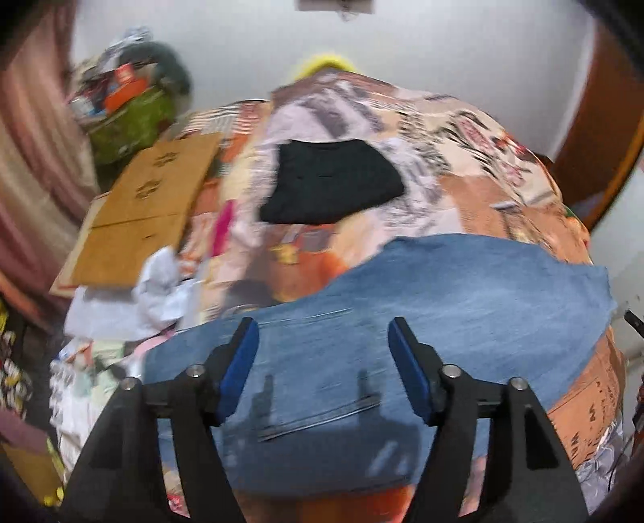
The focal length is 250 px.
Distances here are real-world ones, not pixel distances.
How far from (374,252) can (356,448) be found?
0.23m

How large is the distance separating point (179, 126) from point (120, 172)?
787mm

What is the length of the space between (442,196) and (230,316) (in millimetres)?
334

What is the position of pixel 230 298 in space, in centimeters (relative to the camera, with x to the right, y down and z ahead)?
(-11.5, 4.6, 28.8)

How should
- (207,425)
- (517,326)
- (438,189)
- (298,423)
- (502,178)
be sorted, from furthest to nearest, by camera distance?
(502,178) > (438,189) > (517,326) > (298,423) > (207,425)

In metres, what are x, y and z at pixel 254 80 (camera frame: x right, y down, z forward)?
(-0.415, -1.087, 1.159)

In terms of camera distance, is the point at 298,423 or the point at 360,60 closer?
the point at 298,423

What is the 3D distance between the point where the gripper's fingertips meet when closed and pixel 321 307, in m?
0.12

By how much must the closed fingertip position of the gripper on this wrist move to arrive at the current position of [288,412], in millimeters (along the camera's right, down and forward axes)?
(-27, 87, 40)

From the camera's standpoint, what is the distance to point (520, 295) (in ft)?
0.69

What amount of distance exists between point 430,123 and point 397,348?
0.66 meters

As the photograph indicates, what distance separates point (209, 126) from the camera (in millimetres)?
740

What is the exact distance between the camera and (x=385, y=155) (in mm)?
486

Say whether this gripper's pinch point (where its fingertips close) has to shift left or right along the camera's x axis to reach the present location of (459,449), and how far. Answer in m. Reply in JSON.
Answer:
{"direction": "right", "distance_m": 0.034}

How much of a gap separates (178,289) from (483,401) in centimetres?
44.3

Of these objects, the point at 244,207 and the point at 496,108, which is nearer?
the point at 244,207

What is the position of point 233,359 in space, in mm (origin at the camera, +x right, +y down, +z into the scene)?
(-33, 36, 81)

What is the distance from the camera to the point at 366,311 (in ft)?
0.77

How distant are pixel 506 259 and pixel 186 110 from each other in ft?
5.94

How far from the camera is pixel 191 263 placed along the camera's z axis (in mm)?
433

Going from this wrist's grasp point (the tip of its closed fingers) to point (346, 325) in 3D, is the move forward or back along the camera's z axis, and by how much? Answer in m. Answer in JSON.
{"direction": "forward", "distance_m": 0.095}

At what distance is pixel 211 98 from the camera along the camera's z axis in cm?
121.3

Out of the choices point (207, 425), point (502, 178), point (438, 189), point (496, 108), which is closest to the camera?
point (207, 425)

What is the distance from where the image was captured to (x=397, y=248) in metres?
0.28

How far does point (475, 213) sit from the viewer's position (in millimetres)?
309

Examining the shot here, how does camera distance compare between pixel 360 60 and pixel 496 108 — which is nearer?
pixel 360 60

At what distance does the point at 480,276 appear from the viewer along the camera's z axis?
0.23m
